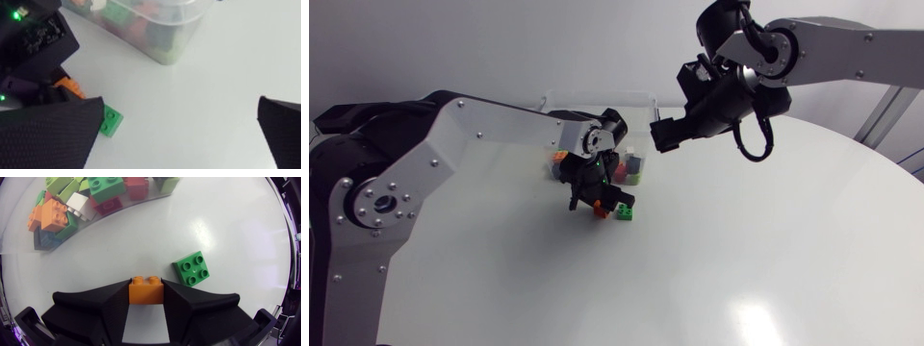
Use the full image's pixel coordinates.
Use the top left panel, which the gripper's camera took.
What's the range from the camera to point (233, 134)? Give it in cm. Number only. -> 29.3
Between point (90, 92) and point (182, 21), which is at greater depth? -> point (90, 92)
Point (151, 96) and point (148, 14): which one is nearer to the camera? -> point (148, 14)
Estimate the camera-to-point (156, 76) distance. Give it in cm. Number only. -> 32.2
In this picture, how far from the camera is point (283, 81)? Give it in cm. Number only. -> 30.4
